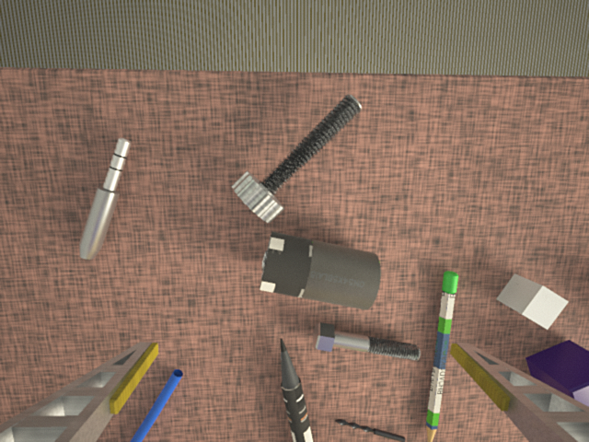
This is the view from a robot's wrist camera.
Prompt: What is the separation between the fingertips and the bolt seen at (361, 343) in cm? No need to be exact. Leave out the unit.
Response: 9

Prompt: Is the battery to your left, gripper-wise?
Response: no

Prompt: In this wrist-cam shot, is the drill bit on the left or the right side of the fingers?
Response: right

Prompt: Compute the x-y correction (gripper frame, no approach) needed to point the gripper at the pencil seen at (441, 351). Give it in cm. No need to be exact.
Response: right: 9, then down: 5

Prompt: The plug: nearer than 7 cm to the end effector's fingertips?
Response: no

